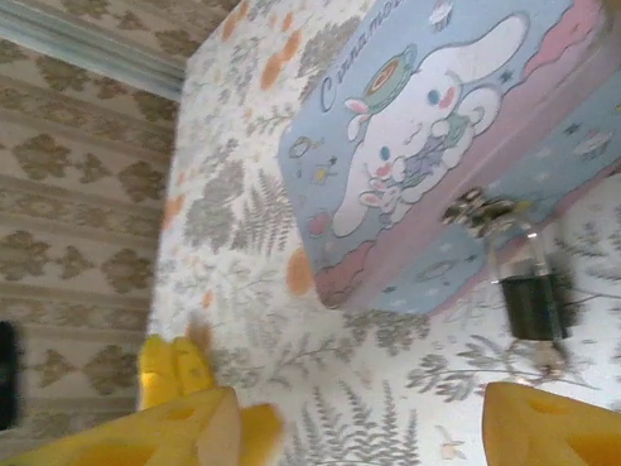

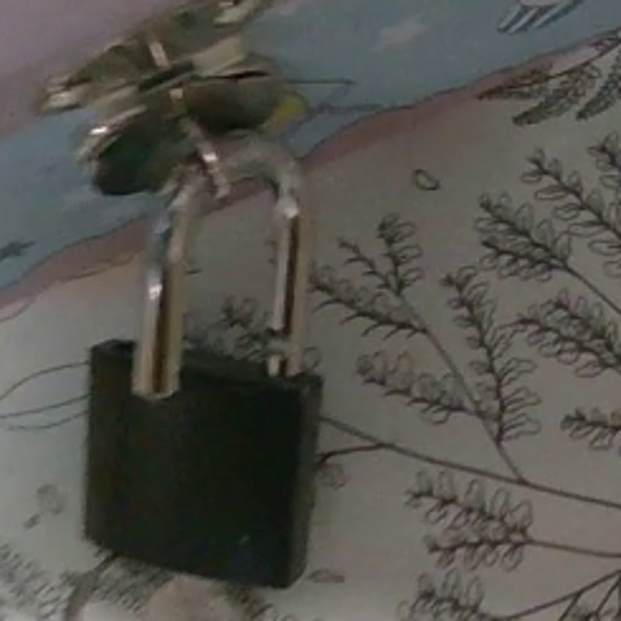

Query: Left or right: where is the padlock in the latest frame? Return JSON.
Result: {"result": "left"}
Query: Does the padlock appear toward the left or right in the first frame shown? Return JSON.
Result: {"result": "right"}
